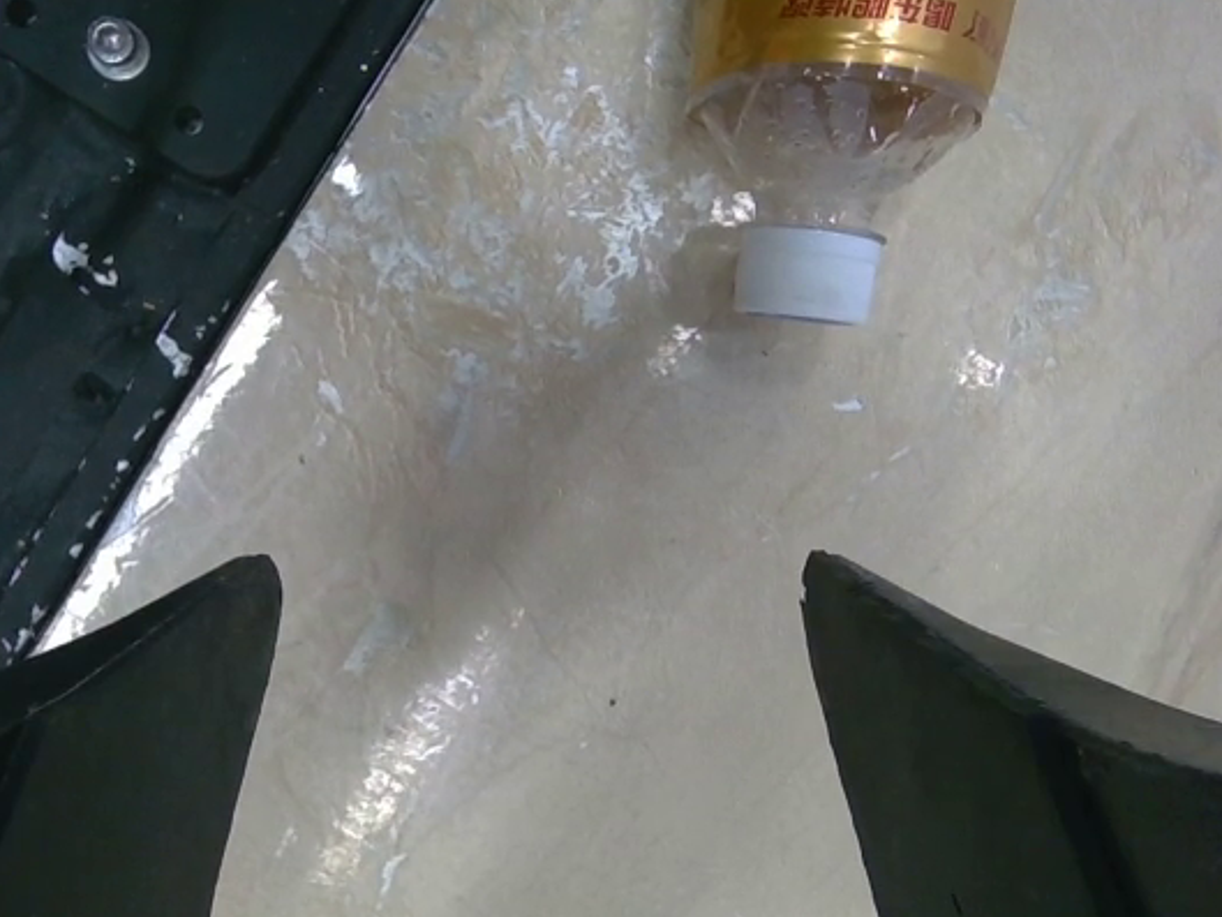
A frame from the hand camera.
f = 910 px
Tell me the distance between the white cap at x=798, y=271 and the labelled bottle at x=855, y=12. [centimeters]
5.0 centimeters.
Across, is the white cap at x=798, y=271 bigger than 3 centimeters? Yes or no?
No.
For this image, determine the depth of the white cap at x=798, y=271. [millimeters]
192 millimeters.
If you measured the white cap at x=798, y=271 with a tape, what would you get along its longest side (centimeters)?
2.9 centimeters.
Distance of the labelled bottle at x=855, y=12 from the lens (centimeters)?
16.7 centimeters.
